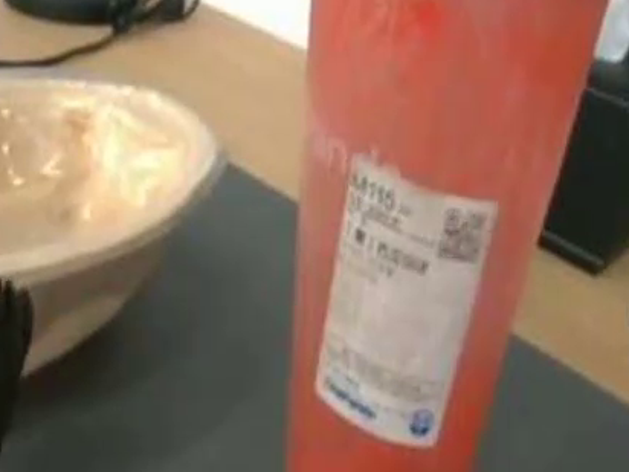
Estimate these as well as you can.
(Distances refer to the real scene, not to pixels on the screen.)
**How much distance lies between the spot at pixel (98,379) and the spot at pixel (194,266), point to point?**
~4.1 inches.

**How far is the spot at pixel (14,60) beyond the spot at pixel (612,98) as seen from the camera?**
~7.0 inches.

**camera distance: the spot at pixel (194,266) less than the spot at pixel (98,379)? (yes/no)**
No.

**Tell me the distance from the viewpoint to the spot at pixel (481,382).**
~8.7 inches.

**Which one is closer up, the spot at pixel (153,339) or the spot at pixel (481,393)?**
The spot at pixel (481,393).

**Length of the straight line joining the spot at pixel (14,60) and the spot at pixel (153,339)?**
~15.2 inches.

**Give the 3D distance separating the spot at pixel (481,393) and the spot at pixel (612,98).**
~12.8 inches.

